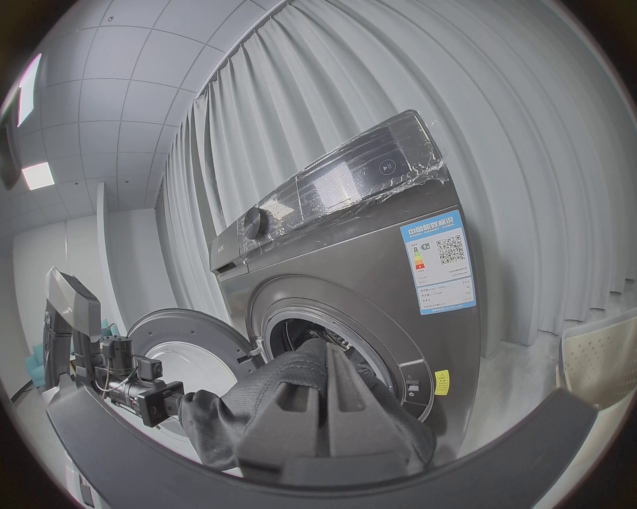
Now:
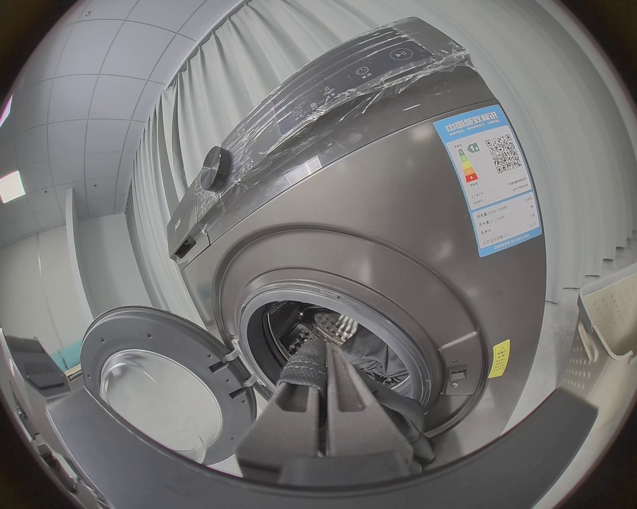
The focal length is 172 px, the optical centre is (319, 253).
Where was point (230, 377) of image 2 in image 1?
[252, 368]
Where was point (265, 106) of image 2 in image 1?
[292, 185]
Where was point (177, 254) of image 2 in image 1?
[218, 270]
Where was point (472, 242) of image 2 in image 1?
[416, 305]
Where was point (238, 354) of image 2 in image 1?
[260, 351]
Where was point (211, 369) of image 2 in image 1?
[238, 360]
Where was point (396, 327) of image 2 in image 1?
[369, 347]
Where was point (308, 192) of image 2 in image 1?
[318, 258]
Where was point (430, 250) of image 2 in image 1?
[390, 305]
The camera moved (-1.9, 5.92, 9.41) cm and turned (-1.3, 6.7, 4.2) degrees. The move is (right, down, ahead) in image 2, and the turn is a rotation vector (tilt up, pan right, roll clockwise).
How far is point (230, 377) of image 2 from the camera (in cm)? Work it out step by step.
Same point in image 1: (252, 368)
Lens distortion: too large to triangulate
Estimated depth ≈ 28.7 cm
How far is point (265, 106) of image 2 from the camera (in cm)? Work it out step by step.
Same point in image 1: (292, 185)
Lens distortion: too large to triangulate
Estimated depth ≈ 15.3 cm
